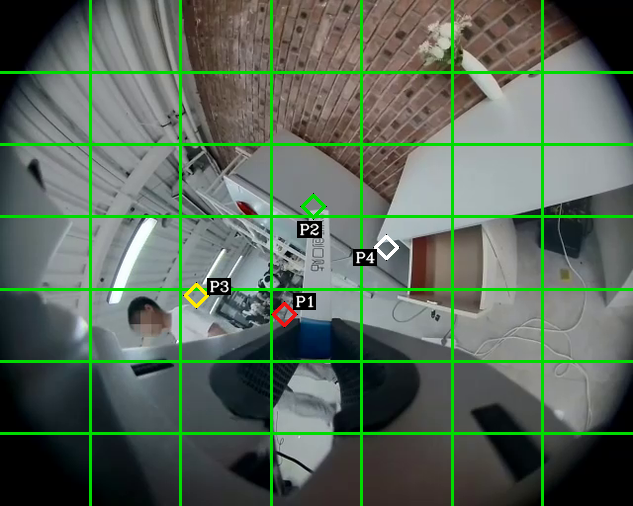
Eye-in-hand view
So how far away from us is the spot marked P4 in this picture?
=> The spot marked P4 has a depth from the camera of 97.7 cm.
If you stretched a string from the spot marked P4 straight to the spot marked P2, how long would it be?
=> Straight-line distance, the spot marked P4 to the spot marked P2: 56.6 cm.
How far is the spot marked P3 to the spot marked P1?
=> Taking depth into account, the spot marked P3 and the spot marked P1 are 307.1 cm apart.
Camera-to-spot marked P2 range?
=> The estimated depth of the spot marked P2 from the camera is 84.6 cm.
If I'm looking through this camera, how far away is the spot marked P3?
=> Measured from the camera, the spot marked P3 is 410.5 cm away.
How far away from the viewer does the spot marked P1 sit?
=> The spot marked P1 is at a depth of 429.0 cm.
